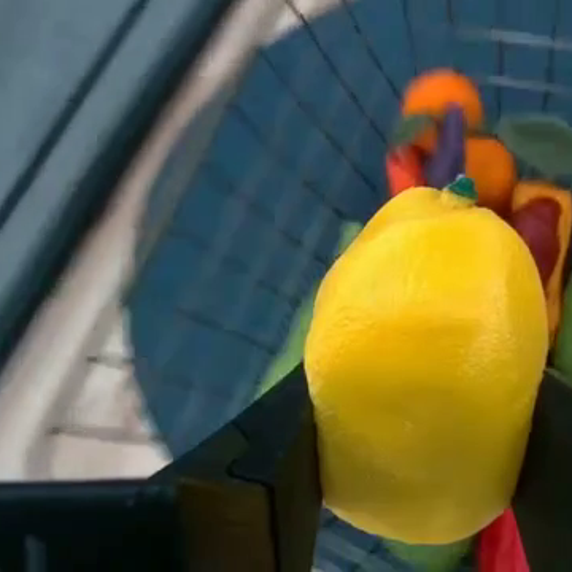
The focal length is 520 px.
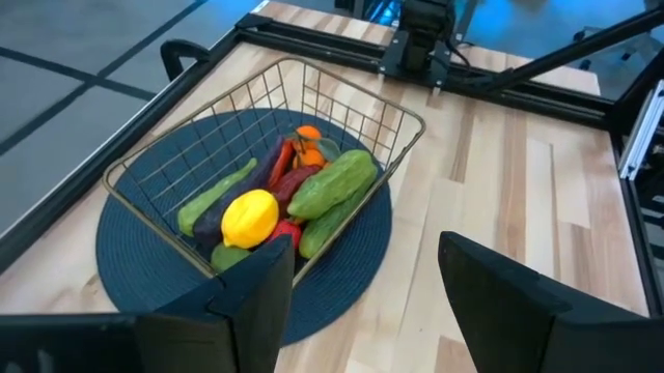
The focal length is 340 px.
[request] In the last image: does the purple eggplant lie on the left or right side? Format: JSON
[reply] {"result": "left"}
